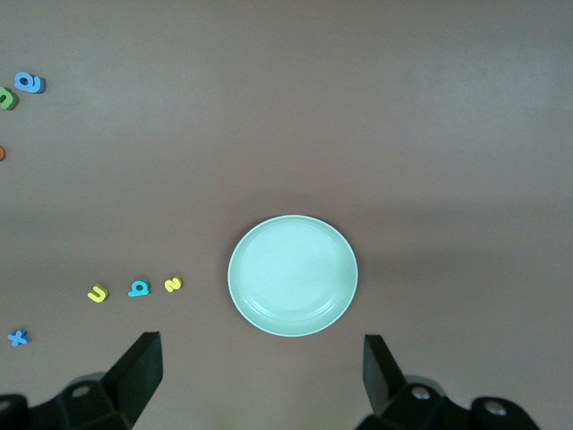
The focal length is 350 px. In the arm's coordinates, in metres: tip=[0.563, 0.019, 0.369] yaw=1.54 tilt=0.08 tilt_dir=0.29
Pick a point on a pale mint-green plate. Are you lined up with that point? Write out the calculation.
Pale mint-green plate: at (293, 268)
Going straight down, the gripper lands at: (272, 209)
Error right in the picture ≈ 0.030 m
Error up in the picture ≈ -0.095 m
Picture right, in the arm's axes = (cos(yaw), sin(yaw)) = (cos(1.54), sin(1.54)) = (0.031, 1.000)
Picture up, in the arm's axes = (-sin(yaw), cos(yaw)) = (-1.000, 0.031)
Move = error right * picture right + error up * picture up = 0.030 * (0.031, 1.000) + (-0.095) * (-1.000, 0.031) = (0.096, 0.027) m
Target = tip + move = (0.563, 0.019) + (0.096, 0.027) = (0.659, 0.046) m
Length of the move = sqrt(0.096^2 + 0.027^2) = 0.100 m
Lined up (within 0.02 m)? 0.100 >= 0.02, so no
